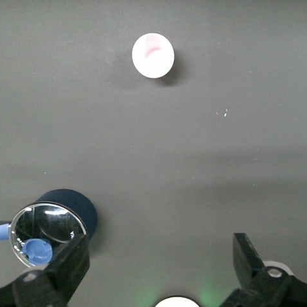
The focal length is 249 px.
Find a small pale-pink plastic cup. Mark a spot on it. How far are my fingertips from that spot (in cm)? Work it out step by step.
Where the fingertips would meet: at (161, 250), depth ≈ 16.4 cm
Small pale-pink plastic cup: at (153, 56), depth ≈ 51.9 cm
Forward = object depth - fingertip depth = 51.9 - 16.4 = 35.5 cm
Right of the fingertips ≈ -3.9 cm
Down from the fingertips ≈ -27.1 cm
Distance = sqrt(forward^2 + right^2 + down^2) = sqrt(35.5^2 + (-3.9)^2 + (-27.1)^2) = 44.8 cm
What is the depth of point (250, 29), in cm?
50.4
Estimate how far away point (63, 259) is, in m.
0.120
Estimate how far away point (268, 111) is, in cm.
54.9
